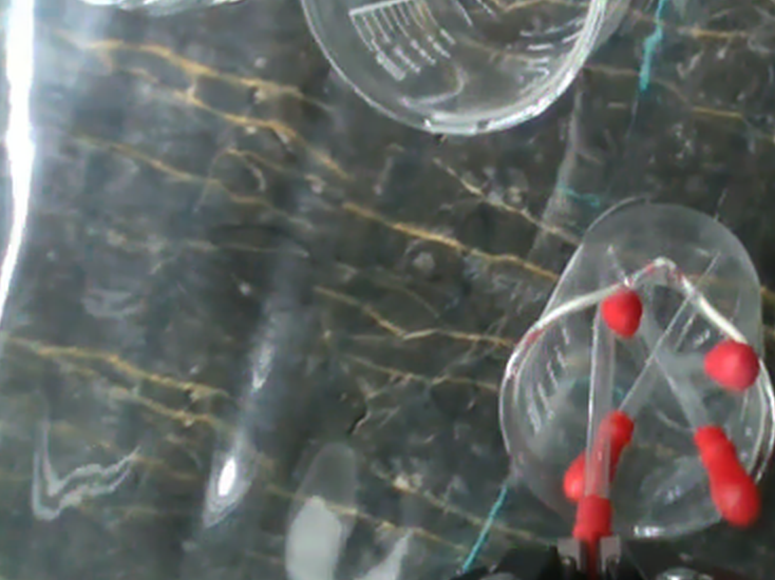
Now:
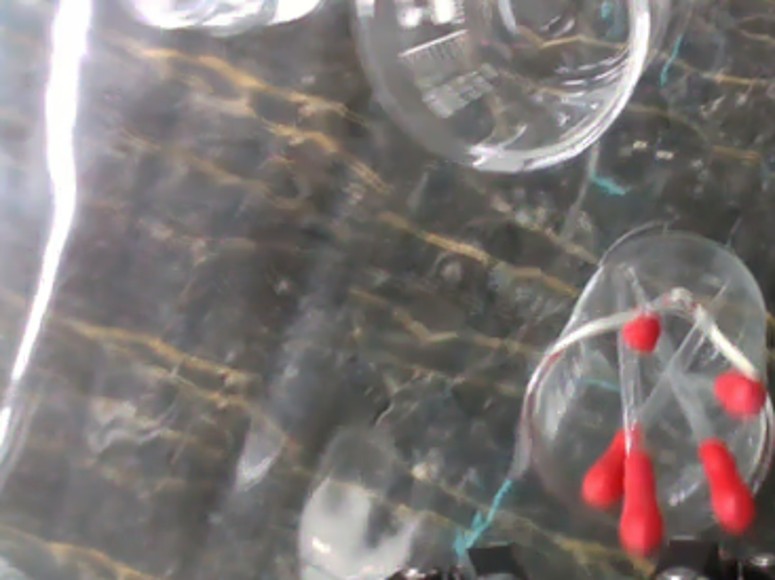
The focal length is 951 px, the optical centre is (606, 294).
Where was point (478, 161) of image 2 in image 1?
[429, 121]
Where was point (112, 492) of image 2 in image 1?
[79, 524]
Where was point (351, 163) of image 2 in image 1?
[309, 151]
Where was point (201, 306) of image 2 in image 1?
[160, 316]
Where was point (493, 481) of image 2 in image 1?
[481, 489]
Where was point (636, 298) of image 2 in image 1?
[617, 274]
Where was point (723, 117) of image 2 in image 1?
[701, 74]
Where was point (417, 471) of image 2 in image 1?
[399, 482]
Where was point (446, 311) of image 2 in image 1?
[420, 306]
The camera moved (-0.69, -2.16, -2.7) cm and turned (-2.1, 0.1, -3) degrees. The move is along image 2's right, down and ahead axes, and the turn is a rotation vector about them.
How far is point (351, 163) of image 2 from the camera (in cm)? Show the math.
Same point in image 1: (309, 151)
Lens distortion: small
With the camera's turn undone = (309, 151) rotated by (2.1, -0.1, 3) degrees = (314, 100)
Disparity in y = 100 - 163 = -63 px
Pixels from centre = 100 - 294 = -194 px
Depth = (focal length * move down - pixels from centre * move ahead) / disparity = (951 * (-2.16) - (-194) * (-2.7)) / (-63) = (-2054.16 - 523.8) / (-63) = -2577.96 / (-63) = 40.9 cm
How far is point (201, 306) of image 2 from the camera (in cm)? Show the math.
Same point in image 1: (160, 316)
Lens distortion: small
With the camera's turn undone = (160, 316) rotated by (2.1, -0.1, 3) degrees = (158, 258)
Disparity in y = 258 - 306 = -48 px
Pixels from centre = 258 - 294 = -36 px
Depth = (focal length * move down - pixels from centre * move ahead) / disparity = (951 * (-2.16) - (-36) * (-2.7)) / (-48) = (-2054.16 - 97.2) / (-48) = -2151.36 / (-48) = 44.8 cm
